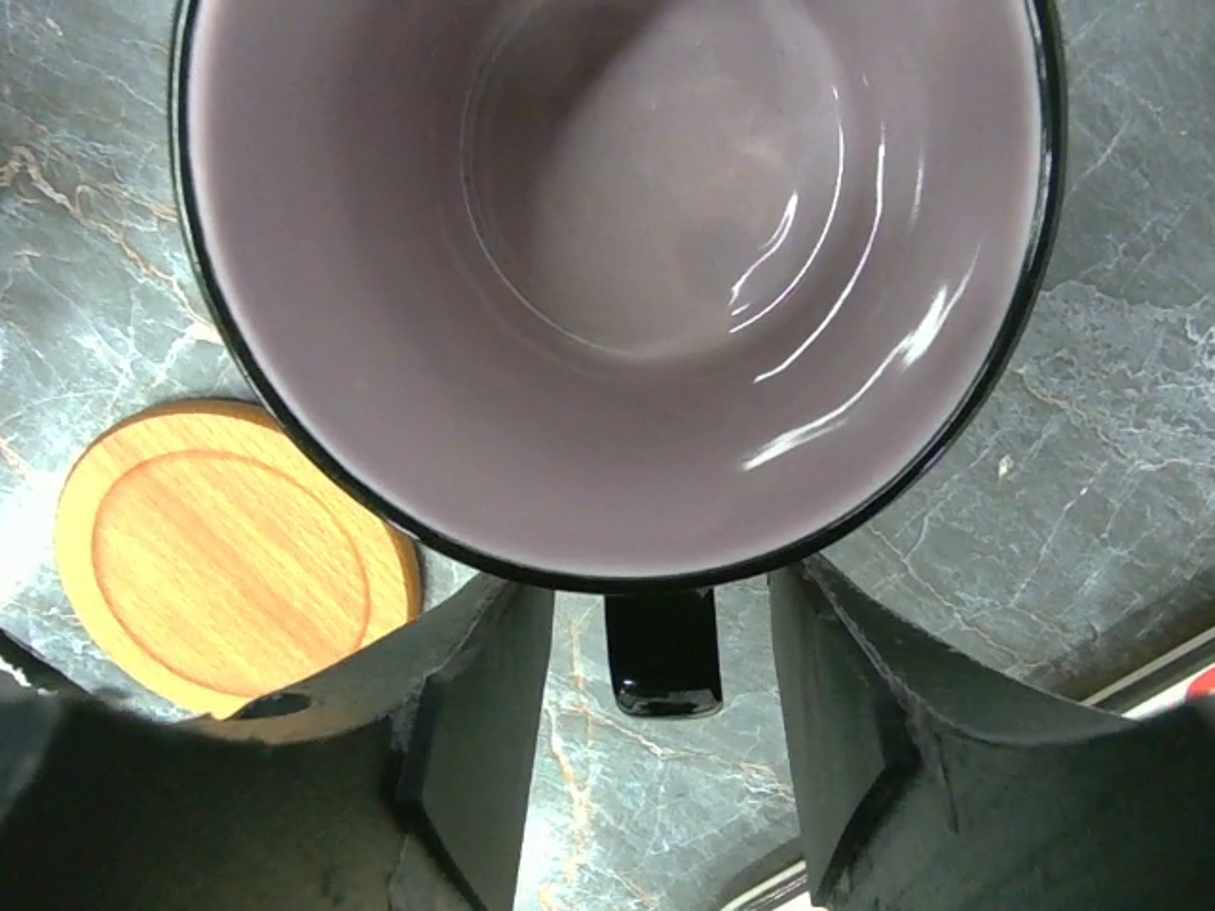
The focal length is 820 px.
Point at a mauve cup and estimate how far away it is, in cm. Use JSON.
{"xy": [621, 241], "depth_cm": 13.5}
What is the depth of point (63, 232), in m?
0.179
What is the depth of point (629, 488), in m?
0.104
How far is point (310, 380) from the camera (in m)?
0.090
